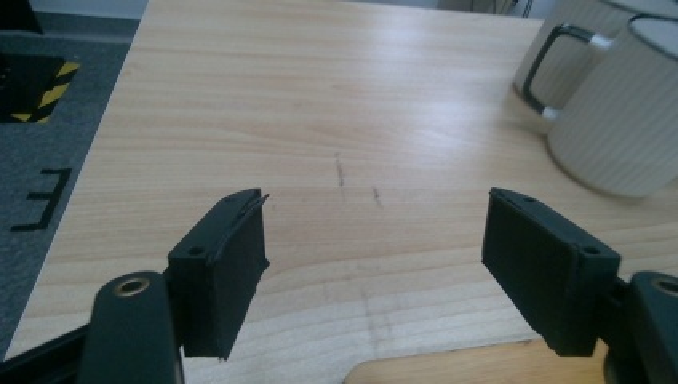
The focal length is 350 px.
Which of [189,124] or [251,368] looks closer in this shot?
[251,368]

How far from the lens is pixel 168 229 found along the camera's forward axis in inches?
7.03

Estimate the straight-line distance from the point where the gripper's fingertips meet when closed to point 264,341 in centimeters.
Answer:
8.3

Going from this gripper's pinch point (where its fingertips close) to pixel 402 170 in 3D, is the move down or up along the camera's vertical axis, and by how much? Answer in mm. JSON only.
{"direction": "up", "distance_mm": 21}

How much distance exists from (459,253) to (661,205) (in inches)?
7.05

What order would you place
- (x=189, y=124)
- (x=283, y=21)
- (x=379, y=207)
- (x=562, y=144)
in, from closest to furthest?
1. (x=379, y=207)
2. (x=189, y=124)
3. (x=562, y=144)
4. (x=283, y=21)

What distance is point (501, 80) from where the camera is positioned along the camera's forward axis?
13.42 inches

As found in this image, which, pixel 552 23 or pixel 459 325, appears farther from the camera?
pixel 552 23

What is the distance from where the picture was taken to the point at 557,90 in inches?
11.30

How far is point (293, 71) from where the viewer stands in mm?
294

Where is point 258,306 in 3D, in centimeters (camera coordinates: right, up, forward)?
(-3.7, -5.4, 16.0)

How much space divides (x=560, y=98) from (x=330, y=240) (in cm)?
23.6

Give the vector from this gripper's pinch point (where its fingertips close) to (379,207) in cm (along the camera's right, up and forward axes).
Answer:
(1.5, -0.3, 9.8)

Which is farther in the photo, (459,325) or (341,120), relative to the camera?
(341,120)

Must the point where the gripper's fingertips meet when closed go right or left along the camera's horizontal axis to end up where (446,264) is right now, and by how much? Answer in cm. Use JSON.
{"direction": "right", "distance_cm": 5.0}

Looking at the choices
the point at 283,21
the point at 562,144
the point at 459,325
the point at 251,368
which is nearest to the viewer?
the point at 251,368

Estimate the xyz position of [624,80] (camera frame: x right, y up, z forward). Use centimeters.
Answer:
(17.6, 6.8, 21.1)

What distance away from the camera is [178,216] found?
0.604 ft

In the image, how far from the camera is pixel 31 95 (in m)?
1.10

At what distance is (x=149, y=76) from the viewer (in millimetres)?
258

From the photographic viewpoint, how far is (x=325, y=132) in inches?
9.79

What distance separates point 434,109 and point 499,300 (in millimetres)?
165

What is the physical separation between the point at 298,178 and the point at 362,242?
2.27 inches

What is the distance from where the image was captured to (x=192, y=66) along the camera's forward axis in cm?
27.5

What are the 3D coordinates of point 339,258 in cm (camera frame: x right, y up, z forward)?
(0.1, -3.6, 18.4)

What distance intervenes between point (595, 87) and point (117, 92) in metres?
0.33

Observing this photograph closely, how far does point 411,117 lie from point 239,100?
0.440 ft
